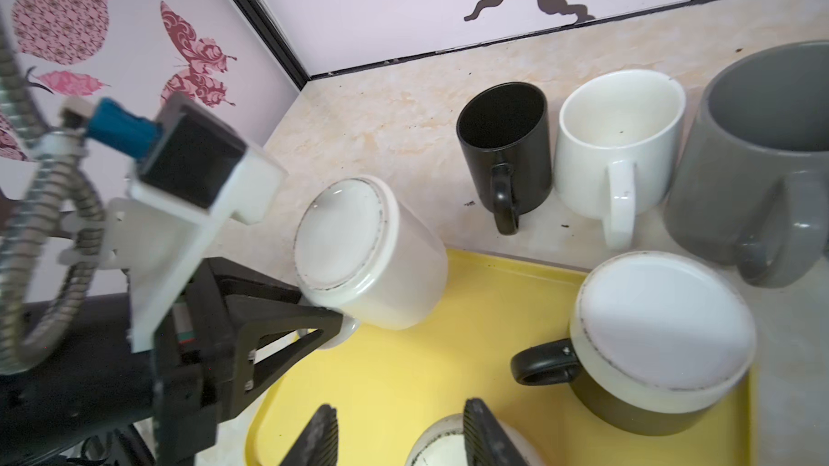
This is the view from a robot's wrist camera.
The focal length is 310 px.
Which way would you flick the grey mug @ (762, 171), right or left from the camera's view, to shrink its gap to the white mug @ (628, 152)?
=> Left
Trimming the picture from its right side, which would disappear sooner: the grey mug @ (762, 171) or the black mug @ (504, 118)?
=> The grey mug
